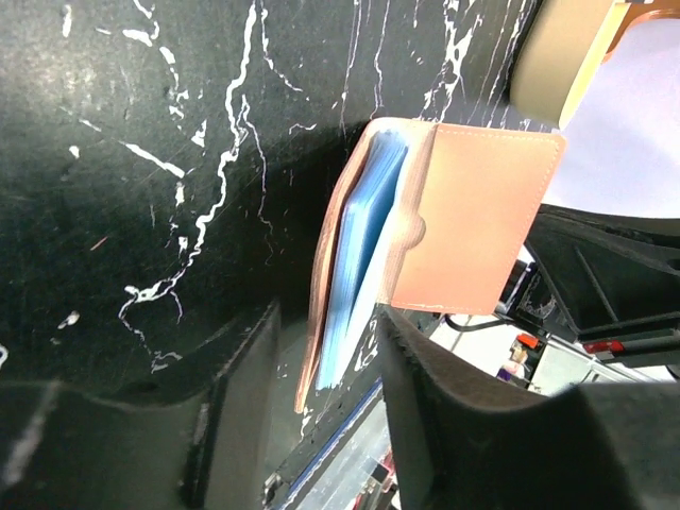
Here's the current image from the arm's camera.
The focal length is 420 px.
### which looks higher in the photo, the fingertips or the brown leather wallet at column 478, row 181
The brown leather wallet at column 478, row 181.

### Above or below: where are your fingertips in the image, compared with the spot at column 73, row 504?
Above.

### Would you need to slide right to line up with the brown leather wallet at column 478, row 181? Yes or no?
Yes.

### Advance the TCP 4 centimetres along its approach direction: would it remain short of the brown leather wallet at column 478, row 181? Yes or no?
Yes.

